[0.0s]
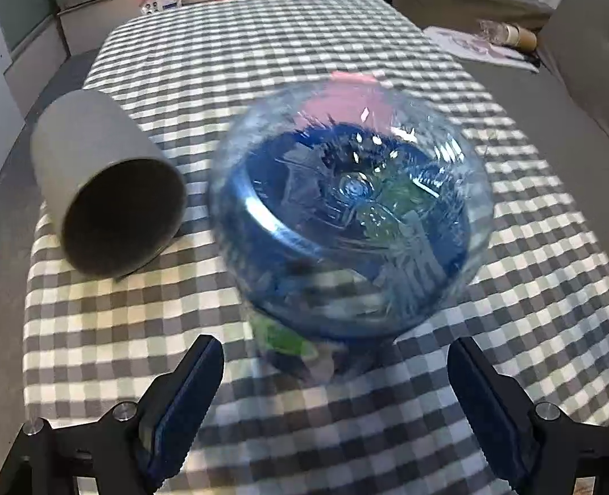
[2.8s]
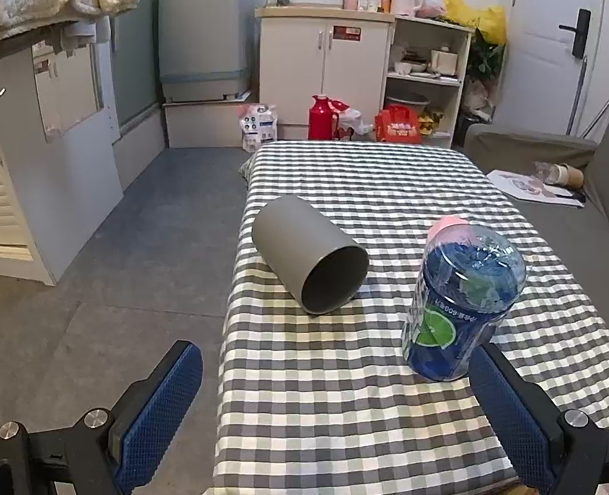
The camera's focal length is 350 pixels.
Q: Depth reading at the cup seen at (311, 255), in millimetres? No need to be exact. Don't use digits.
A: two hundred seventy-three millimetres
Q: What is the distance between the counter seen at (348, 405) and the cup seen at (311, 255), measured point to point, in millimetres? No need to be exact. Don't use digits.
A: one hundred eighteen millimetres
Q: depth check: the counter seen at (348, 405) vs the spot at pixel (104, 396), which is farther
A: the spot at pixel (104, 396)
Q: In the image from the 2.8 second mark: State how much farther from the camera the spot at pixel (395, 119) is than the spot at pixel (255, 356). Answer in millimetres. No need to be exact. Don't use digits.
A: one thousand five hundred eleven millimetres
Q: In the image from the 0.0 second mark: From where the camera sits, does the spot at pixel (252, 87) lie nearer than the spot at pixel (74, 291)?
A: no
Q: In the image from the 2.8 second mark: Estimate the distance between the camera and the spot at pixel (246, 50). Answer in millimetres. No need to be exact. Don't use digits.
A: one thousand seven hundred thirty-nine millimetres
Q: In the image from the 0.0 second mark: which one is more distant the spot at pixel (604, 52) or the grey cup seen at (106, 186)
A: the spot at pixel (604, 52)
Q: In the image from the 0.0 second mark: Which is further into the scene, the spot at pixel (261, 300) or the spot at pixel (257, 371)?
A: the spot at pixel (257, 371)
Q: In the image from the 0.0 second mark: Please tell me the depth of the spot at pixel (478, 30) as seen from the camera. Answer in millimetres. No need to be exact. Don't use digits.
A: eight hundred thirty-eight millimetres
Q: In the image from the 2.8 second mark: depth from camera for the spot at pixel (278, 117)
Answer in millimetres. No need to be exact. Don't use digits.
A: one thousand nine hundred forty-eight millimetres
